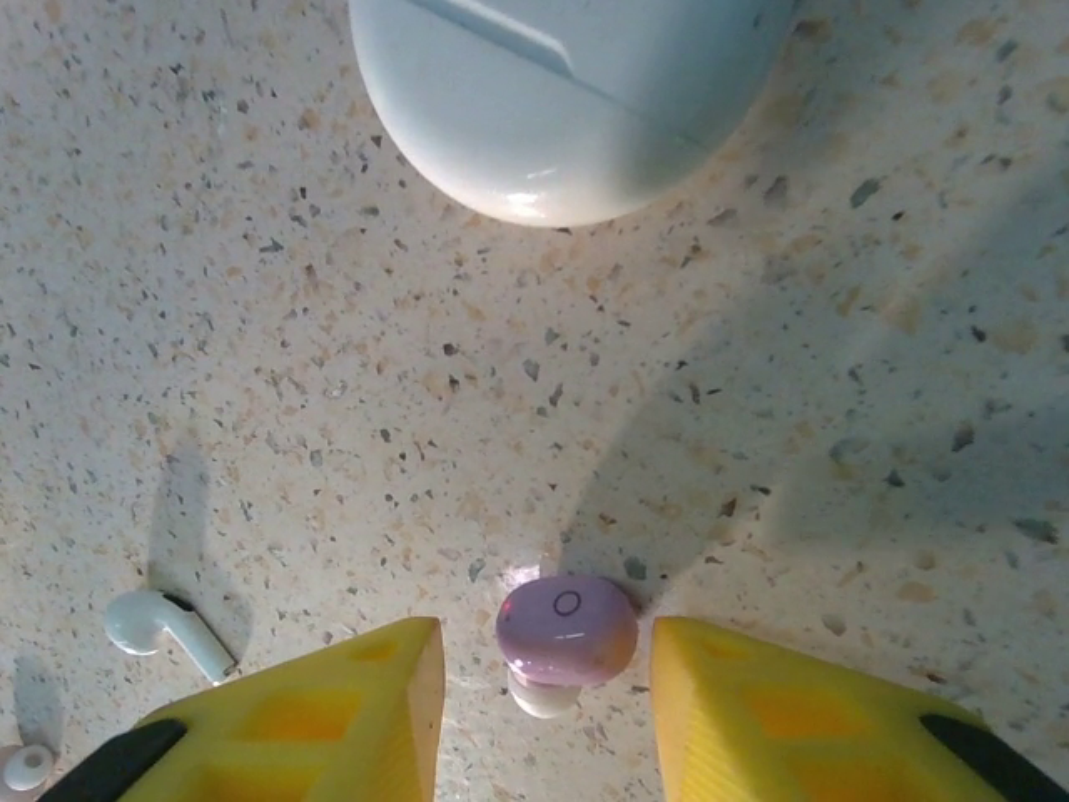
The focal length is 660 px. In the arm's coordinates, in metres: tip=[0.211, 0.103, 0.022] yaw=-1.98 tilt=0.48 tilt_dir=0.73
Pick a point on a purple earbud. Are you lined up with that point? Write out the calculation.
Purple earbud: at (567, 632)
Going straight down, the gripper lands at: (546, 650)
Error right in the picture ≈ 0.003 m
Error up in the picture ≈ 0.003 m
Picture right, in the arm's axes = (cos(yaw), sin(yaw)) = (cos(-1.98), sin(-1.98)) = (-0.398, -0.917)
Picture up, in the arm's axes = (-sin(yaw), cos(yaw)) = (0.917, -0.398)
Move = error right · picture right + error up · picture up = 0.003 · (-0.398, -0.917) + 0.003 · (0.917, -0.398) = (0.002, -0.004) m
Target = tip + move = (0.211, 0.103) + (0.002, -0.004) = (0.213, 0.099) m
Length of the move = √(0.002² + (-0.004)²) = 0.004 m
Lined up (within 0.02 m)? 0.004 < 0.02, so yes
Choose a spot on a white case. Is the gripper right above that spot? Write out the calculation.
White case: at (560, 101)
Going straight down, the gripper lands at: (546, 650)
Error right in the picture ≈ 0.007 m
Error up in the picture ≈ 0.070 m
Picture right, in the arm's axes = (cos(yaw), sin(yaw)) = (cos(-1.98), sin(-1.98)) = (-0.398, -0.917)
Picture up, in the arm's axes = (-sin(yaw), cos(yaw)) = (0.917, -0.398)
Move = error right · picture right + error up · picture up = 0.007 · (-0.398, -0.917) + 0.070 · (0.917, -0.398) = (0.061, -0.034) m
Target = tip + move = (0.211, 0.103) + (0.061, -0.034) = (0.272, 0.069) m
Length of the move = √(0.061² + (-0.034)²) = 0.070 m
Lined up (within 0.02 m)? 0.070 ≥ 0.02, so no
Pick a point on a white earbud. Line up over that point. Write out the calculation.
White earbud: at (171, 625)
Going straight down, the gripper lands at: (546, 650)
Error right in the picture ≈ -0.098 m
Error up in the picture ≈ -0.028 m (measured in the arm's xy plane; from this camera angle, the point appears above the landing spot)
Picture right, in the arm's axes = (cos(yaw), sin(yaw)) = (cos(-1.98), sin(-1.98)) = (-0.398, -0.917)
Picture up, in the arm's axes = (-sin(yaw), cos(yaw)) = (0.917, -0.398)
Move = error right · picture right + error up · picture up = -0.098 · (-0.398, -0.917) + (-0.028) · (0.917, -0.398) = (0.013, 0.101) m
Target = tip + move = (0.211, 0.103) + (0.013, 0.101) = (0.224, 0.204) m
Length of the move = √(0.013² + 0.101²) = 0.102 m
Lined up already (within 0.02 m)? 0.102 ≥ 0.02, so no
